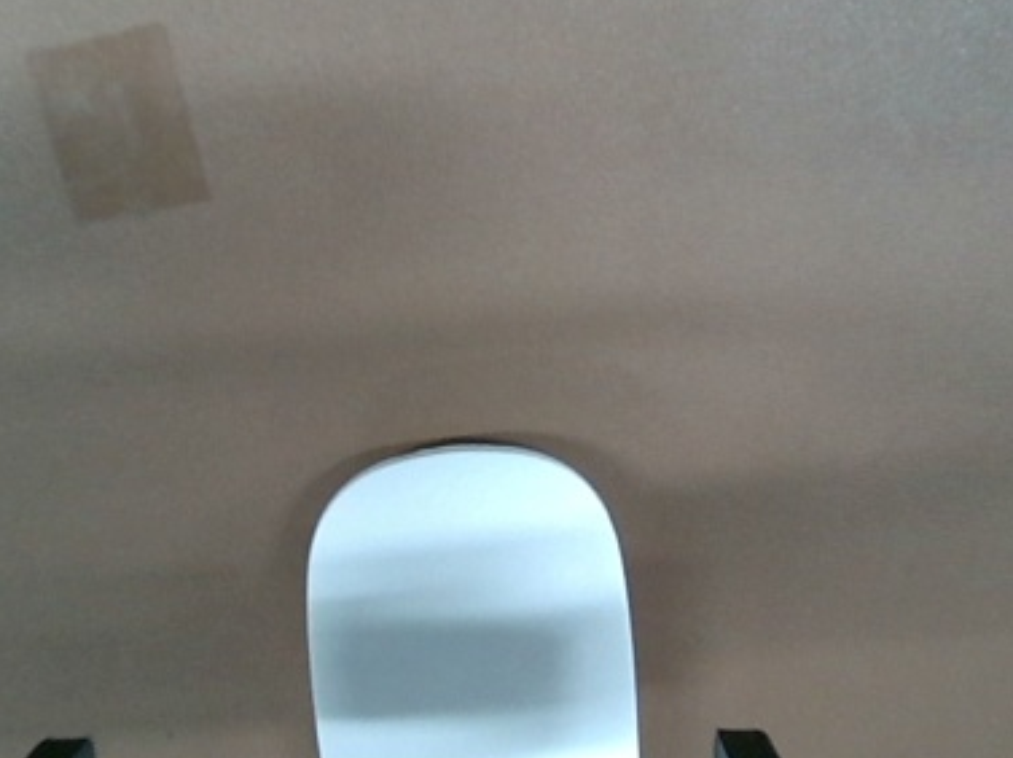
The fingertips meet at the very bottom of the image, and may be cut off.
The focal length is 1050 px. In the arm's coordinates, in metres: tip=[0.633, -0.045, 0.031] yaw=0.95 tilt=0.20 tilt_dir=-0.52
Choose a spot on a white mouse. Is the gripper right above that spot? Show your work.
White mouse: at (471, 638)
Spot straight below the gripper: (415, 666)
Error right in the picture ~ 0.010 m
Error up in the picture ~ 0.005 m
Picture right, in the arm's axes = (cos(yaw), sin(yaw)) = (cos(0.95), sin(0.95)) = (0.582, 0.813)
Picture up, in the arm's axes = (-sin(yaw), cos(yaw)) = (-0.813, 0.582)
Move = error right * picture right + error up * picture up = 0.010 * (0.582, 0.813) + 0.005 * (-0.813, 0.582) = (0.002, 0.011) m
Goal = tip + move = (0.633, -0.045) + (0.002, 0.011) = (0.635, -0.034) m
Distance to move = sqrt(0.002**2 + 0.011**2) = 0.011 m
Lined up (within 0.02 m)? 0.011 < 0.02, so yes
